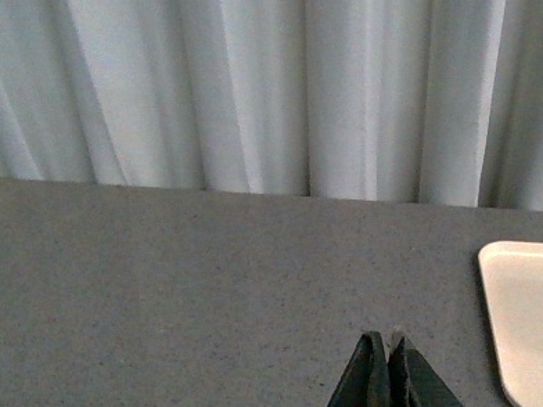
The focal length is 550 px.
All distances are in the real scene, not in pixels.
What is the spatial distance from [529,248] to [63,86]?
55.0 centimetres

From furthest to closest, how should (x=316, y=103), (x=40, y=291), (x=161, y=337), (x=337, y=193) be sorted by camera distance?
1. (x=337, y=193)
2. (x=316, y=103)
3. (x=40, y=291)
4. (x=161, y=337)

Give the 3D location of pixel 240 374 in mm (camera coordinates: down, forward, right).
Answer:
(129, 415, -23)

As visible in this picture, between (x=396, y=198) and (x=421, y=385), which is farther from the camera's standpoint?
(x=396, y=198)

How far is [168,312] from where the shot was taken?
48.9 centimetres

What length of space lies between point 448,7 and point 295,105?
0.653 ft

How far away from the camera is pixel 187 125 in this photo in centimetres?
68.6

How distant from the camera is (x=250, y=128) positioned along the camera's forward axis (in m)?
0.65

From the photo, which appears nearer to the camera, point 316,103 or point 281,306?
point 281,306

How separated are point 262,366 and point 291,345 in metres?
0.03

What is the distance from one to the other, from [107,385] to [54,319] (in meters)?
0.11

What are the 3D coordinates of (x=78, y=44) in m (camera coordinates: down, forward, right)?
(-0.163, 0.603, -0.198)

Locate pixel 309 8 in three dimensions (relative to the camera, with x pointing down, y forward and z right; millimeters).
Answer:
(-195, 564, 39)

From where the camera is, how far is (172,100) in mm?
675

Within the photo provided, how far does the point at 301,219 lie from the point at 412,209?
0.441 ft

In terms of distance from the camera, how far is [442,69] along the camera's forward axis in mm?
560

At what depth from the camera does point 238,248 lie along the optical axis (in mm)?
582

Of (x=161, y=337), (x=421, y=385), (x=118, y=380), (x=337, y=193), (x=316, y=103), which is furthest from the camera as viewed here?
(x=337, y=193)

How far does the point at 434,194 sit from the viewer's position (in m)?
0.65

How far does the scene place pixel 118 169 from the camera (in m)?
0.70

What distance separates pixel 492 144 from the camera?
626 millimetres

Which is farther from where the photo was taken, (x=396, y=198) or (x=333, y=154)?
(x=396, y=198)

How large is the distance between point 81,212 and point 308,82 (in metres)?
0.31
